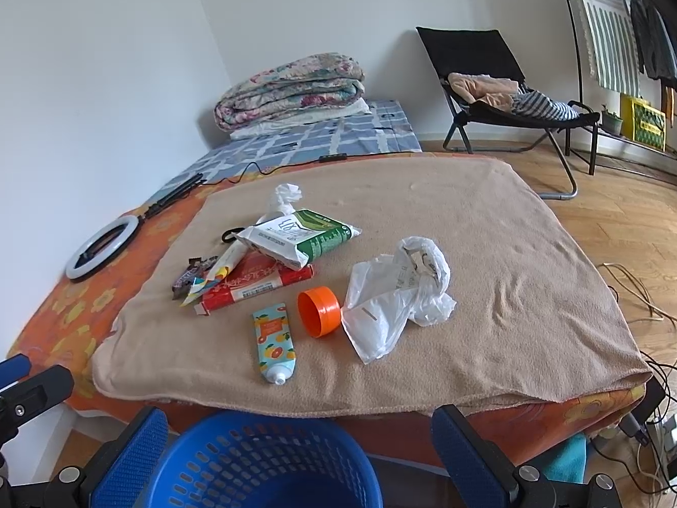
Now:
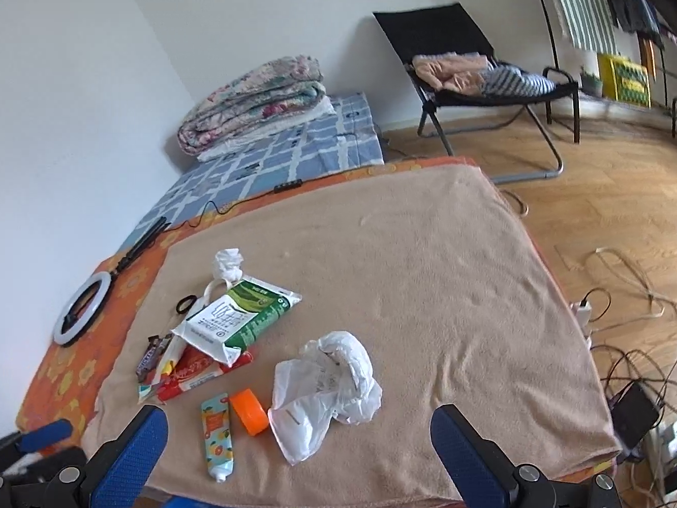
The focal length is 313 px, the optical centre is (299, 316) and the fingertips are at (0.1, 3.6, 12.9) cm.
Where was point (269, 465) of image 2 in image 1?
[337, 367]
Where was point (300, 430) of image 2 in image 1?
[376, 327]
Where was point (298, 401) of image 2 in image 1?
[375, 299]
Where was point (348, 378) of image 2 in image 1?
[428, 277]
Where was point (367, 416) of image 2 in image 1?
[445, 314]
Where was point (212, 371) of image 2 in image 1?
[270, 281]
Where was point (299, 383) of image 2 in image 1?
[375, 284]
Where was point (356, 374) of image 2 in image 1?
[439, 268]
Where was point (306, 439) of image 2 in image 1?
[383, 336]
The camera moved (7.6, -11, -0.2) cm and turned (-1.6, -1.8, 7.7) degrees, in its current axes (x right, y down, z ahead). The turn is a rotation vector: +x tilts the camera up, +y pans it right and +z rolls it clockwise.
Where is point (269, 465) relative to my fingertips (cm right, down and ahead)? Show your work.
Match in image 1: (337, 367)
Lens distortion: too large to triangulate
Estimated depth ~ 27.4 cm
Right of the camera ~ -2.9 cm
Down from the camera ~ 14.2 cm
From the fingertips = (right, down, depth) - fingertips = (-2.9, 14.2, 27.4) - (0.1, 3.6, 12.9) = (-3.0, 10.6, 14.5) cm
Between the fingers? no
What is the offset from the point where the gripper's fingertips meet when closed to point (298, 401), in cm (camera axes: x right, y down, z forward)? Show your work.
Match in image 1: (375, 299)
Lens distortion: small
Corrected for the turn = (375, 299) rotated by (1.6, 1.8, -7.7) degrees = (382, 279)
Parallax in y = 279 - 401 = -122 px
Pixels from centre = 279 - 316 = -37 px
Depth = (focal length * move down - pixels from centre * move ahead) / parallax = (313 * (-11) - (-37) * (-0.2)) / (-122) = (-3443 - 7.4) / (-122) = -3450.4 / (-122) = 28.3 cm
Right of the camera ~ -0.1 cm
Down from the camera ~ 8.0 cm
From the fingertips = (right, down, depth) - fingertips = (-0.1, 8.0, 28.3) - (0.1, 3.6, 12.9) = (-0.2, 4.4, 15.4) cm
Between the fingers? no
